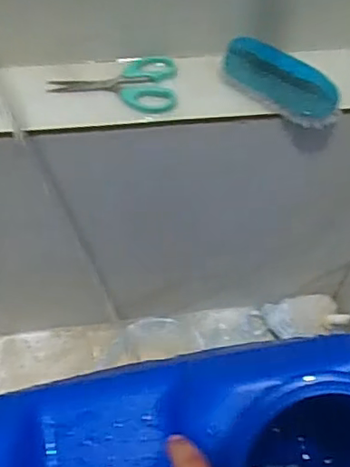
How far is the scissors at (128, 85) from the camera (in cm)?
55.8
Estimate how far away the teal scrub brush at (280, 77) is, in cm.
55.7
